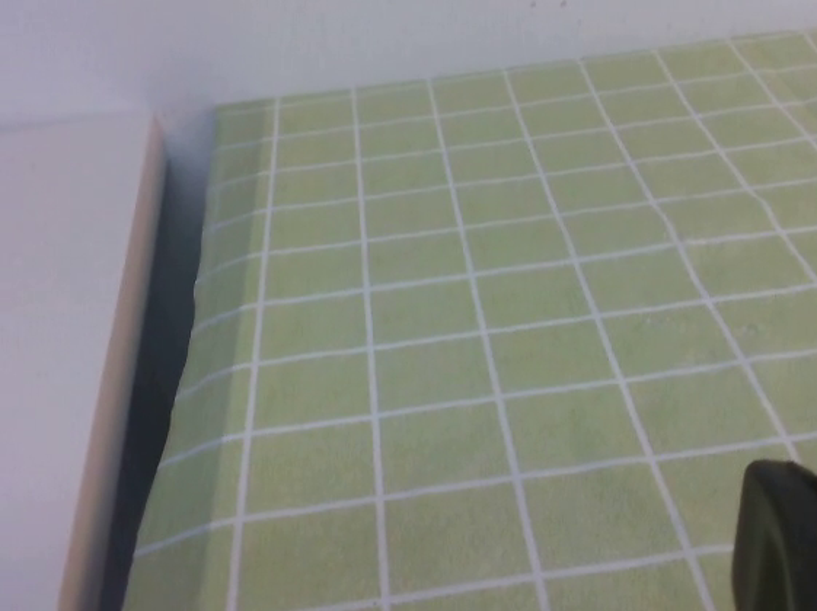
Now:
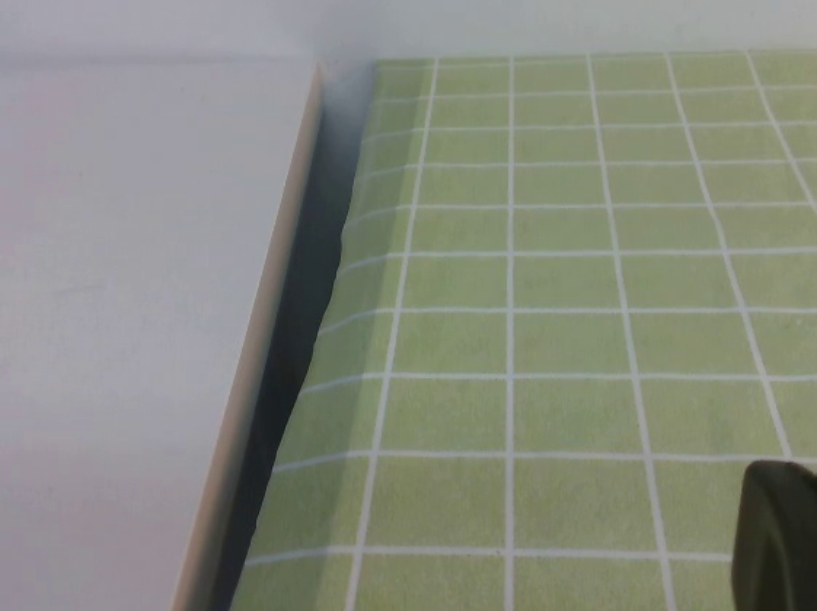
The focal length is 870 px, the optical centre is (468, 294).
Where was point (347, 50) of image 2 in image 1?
[184, 99]
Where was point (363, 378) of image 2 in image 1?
[223, 442]
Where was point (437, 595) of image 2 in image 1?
out of view
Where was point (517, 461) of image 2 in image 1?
[388, 504]
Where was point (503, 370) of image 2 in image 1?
[367, 411]
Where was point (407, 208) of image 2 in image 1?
[258, 256]
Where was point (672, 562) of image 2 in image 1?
[547, 581]
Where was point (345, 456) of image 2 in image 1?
[209, 527]
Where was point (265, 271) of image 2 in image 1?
[113, 342]
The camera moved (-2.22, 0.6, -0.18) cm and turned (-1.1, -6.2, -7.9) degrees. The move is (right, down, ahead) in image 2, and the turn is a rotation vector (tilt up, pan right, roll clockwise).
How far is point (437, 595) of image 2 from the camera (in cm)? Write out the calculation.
Same point in image 1: out of view, so can't triangulate
Depth by eye: about 27.6 cm
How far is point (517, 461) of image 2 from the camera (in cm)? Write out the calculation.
Same point in image 1: (388, 504)
Lens distortion: small
With the camera's turn undone = (388, 504) rotated by (1.1, 6.2, 7.9) degrees = (456, 479)
Shift in x = 456 - 517 = -61 px
Pixels from centre = 456 - 468 = -12 px
Depth = (focal length * move right - pixels from centre * move ahead) / shift = (870 * (-2.22) - (-12) * (-0.18)) / (-61) = (-1931.4 - 2.16) / (-61) = -1933.56 / (-61) = 31.7 cm
